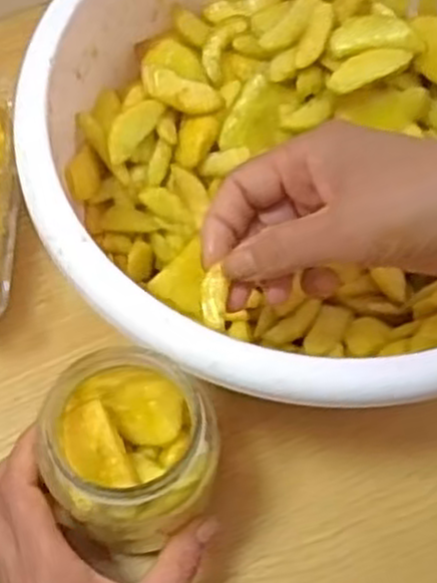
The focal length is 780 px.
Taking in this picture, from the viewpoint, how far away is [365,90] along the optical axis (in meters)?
0.464

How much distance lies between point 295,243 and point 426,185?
56mm

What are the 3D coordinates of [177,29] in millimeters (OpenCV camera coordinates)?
(-26, -155, 491)

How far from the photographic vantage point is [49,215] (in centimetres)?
36.4

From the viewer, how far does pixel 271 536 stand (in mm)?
411

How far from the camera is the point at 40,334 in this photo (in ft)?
1.533

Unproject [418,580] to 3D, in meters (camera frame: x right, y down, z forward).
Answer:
(0.105, 0.153, 0.404)

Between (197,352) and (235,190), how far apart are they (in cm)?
7.6

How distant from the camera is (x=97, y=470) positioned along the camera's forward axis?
335 mm

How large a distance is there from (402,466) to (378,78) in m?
0.215

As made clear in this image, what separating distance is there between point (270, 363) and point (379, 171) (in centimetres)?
8.8

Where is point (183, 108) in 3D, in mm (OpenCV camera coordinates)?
(-21, -103, 465)

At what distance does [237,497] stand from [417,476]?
0.323ft

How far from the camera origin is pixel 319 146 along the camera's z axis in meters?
0.340

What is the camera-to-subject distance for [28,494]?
0.347m

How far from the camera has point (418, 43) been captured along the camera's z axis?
0.457m

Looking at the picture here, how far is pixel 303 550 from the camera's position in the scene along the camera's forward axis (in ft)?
1.332
